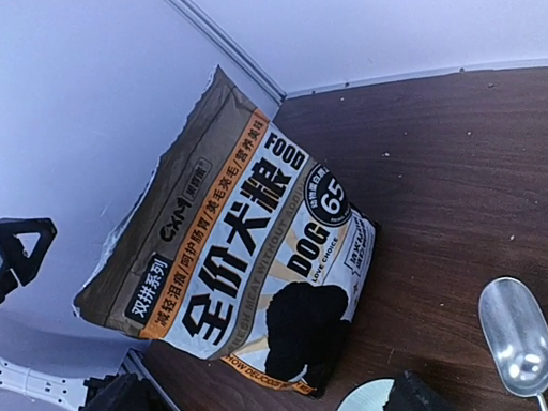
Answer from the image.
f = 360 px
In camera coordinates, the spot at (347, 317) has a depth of 0.409 m.
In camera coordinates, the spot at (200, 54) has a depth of 0.792 m.
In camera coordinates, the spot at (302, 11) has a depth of 0.638 m.
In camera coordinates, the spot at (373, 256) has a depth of 0.478 m.
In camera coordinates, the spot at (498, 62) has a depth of 0.490 m.
